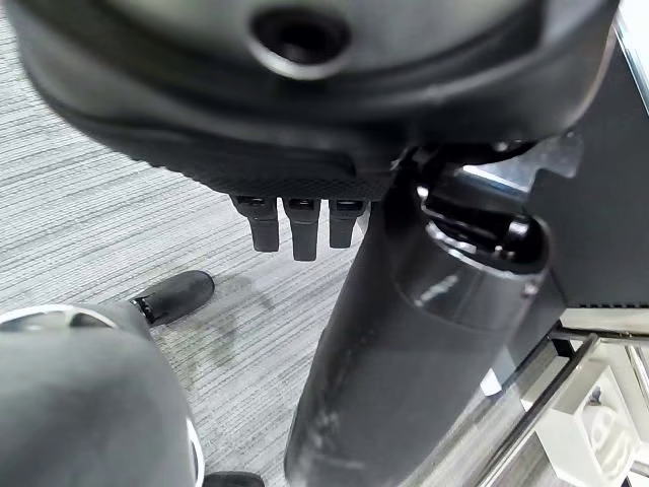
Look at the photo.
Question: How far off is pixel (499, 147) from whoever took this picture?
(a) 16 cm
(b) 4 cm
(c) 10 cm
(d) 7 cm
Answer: (d)

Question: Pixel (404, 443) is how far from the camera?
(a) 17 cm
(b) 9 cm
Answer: (b)

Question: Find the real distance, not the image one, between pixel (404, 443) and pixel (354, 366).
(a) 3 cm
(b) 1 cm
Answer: (a)

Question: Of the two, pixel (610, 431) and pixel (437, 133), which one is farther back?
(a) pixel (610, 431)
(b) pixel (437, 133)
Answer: (a)

